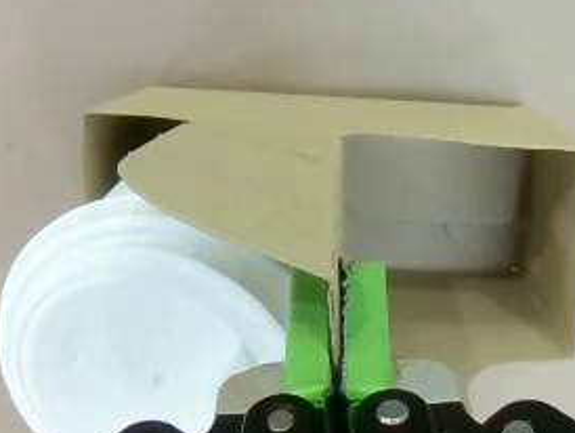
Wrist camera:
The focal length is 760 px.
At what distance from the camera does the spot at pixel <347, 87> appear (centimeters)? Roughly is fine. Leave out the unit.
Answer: 34
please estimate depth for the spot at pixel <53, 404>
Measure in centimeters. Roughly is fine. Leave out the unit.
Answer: 25
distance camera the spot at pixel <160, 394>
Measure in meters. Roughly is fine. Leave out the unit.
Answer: 0.24
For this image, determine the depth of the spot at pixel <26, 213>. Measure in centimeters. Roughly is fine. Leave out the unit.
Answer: 36
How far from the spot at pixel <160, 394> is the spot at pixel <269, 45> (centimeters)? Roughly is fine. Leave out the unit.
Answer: 17
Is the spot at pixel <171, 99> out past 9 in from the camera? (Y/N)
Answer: Y.
